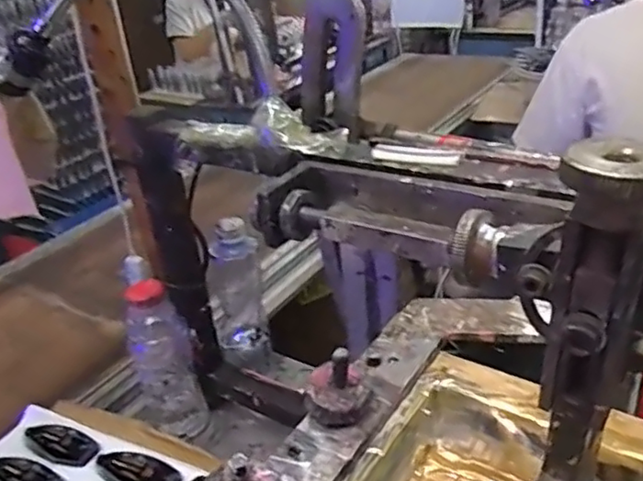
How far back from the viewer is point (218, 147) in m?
0.54

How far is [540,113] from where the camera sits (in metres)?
1.12

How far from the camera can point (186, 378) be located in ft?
2.42

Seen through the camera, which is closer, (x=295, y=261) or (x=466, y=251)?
(x=466, y=251)

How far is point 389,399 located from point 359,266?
20.4cm

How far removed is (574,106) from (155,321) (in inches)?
31.65

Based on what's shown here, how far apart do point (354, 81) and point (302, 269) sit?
660 mm

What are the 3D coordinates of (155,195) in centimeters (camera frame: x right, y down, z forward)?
(-16.9, -4.5, 62.8)

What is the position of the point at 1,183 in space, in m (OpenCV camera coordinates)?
(-0.310, -0.056, 0.598)

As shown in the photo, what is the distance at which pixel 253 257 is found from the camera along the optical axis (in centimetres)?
72.0

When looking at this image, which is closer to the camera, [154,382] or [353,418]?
[353,418]

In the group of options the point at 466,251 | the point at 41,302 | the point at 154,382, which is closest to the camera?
the point at 466,251

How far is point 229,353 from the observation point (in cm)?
76.2

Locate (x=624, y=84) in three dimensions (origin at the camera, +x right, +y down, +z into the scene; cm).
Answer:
(49.6, -25.5, 101.1)

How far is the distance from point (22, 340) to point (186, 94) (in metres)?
1.59

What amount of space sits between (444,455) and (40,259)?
1.18 m

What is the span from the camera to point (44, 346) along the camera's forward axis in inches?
39.00

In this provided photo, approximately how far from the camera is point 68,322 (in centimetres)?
106.0

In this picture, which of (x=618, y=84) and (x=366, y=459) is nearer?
(x=366, y=459)

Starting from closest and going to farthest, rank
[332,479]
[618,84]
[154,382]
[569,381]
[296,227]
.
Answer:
[569,381] → [332,479] → [296,227] → [154,382] → [618,84]

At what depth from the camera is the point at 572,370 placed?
187mm

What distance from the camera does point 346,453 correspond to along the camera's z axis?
271mm

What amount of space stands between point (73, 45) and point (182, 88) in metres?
1.91
